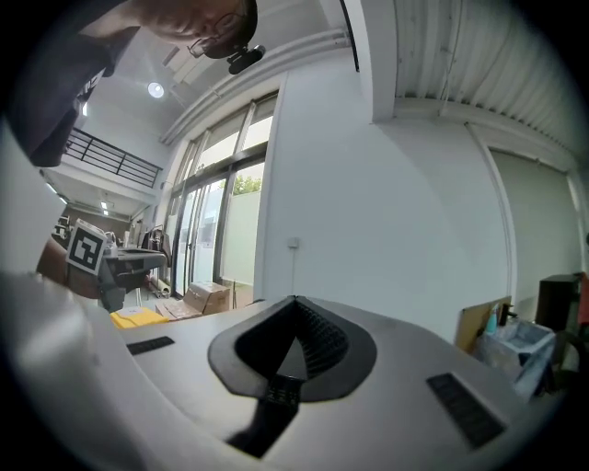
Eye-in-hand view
Question: nearer the camera? the point at <168, 215> or the point at <236, 265>
Answer: The point at <236, 265>.

Question: nearer the camera? the point at <248, 164> or the point at <187, 135>
Answer: The point at <248, 164>.

Question: nearer the camera? the point at <224, 175> or the point at <421, 168>
Answer: The point at <421, 168>.

Question: Give me the direct distance from the point at <266, 233> to the point at <421, 168>. Use meters.
Answer: 1.49 meters.

